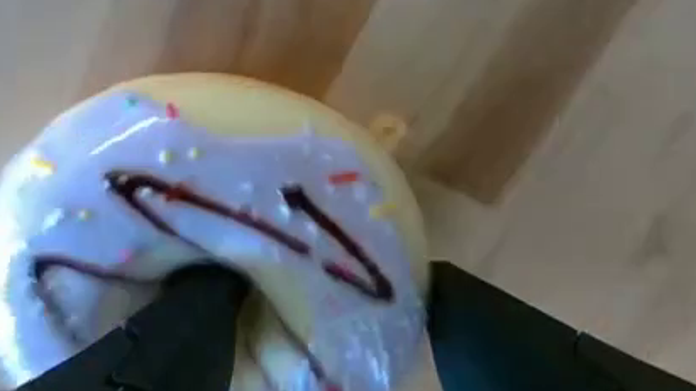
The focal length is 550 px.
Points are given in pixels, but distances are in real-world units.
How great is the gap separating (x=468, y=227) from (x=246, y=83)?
60 mm

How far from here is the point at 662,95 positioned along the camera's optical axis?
11.7 centimetres

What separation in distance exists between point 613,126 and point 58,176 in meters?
0.107

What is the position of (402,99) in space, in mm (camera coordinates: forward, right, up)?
(111, 10, 19)

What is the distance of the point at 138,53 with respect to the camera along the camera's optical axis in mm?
101

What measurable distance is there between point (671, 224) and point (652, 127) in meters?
0.024

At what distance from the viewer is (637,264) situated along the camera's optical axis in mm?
132

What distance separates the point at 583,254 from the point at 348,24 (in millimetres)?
74

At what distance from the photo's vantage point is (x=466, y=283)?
0.312 feet

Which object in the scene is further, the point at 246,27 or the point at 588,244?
the point at 588,244

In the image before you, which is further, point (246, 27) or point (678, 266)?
point (678, 266)

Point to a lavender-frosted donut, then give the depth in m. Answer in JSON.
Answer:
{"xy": [205, 239], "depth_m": 0.085}

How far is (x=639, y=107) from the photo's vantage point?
0.117m

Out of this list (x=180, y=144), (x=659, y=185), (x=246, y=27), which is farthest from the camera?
(x=659, y=185)

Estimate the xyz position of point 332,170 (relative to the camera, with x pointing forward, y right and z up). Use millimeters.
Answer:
(86, -3, 4)

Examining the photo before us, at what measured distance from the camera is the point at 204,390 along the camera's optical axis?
0.263ft

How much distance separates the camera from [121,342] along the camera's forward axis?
0.068 metres

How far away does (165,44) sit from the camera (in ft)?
0.332
